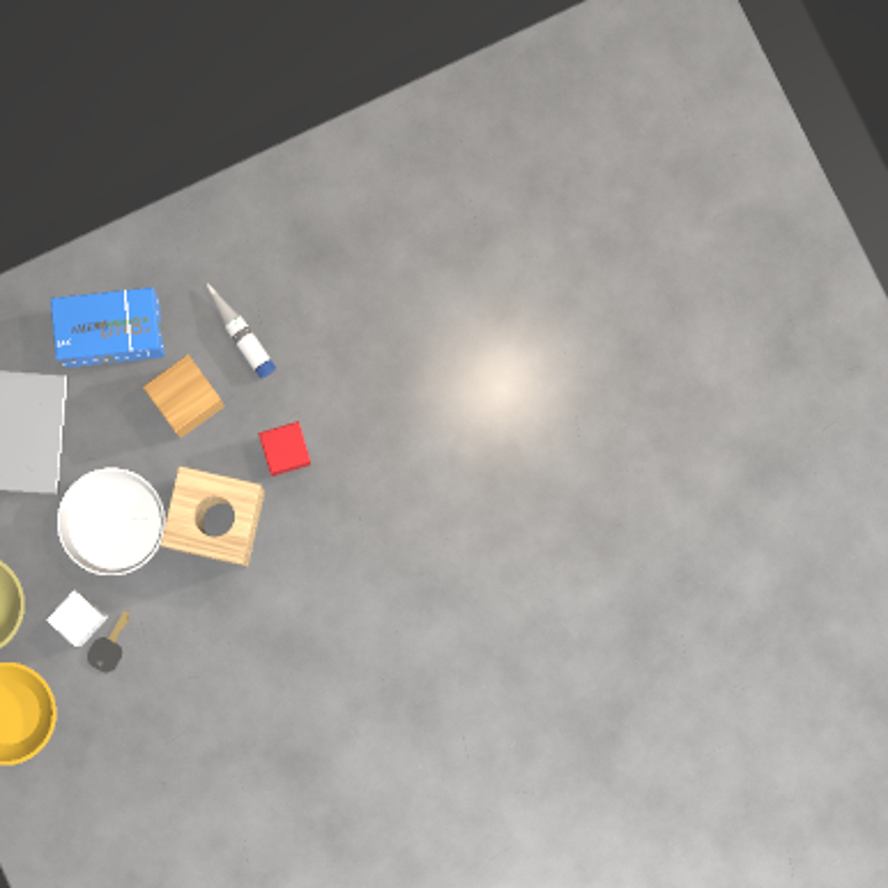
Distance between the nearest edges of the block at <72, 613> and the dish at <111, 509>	17 millimetres
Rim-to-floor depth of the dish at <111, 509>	17 millimetres
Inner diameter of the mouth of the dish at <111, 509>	81 millimetres
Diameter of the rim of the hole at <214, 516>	30 millimetres
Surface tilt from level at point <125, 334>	0 deg
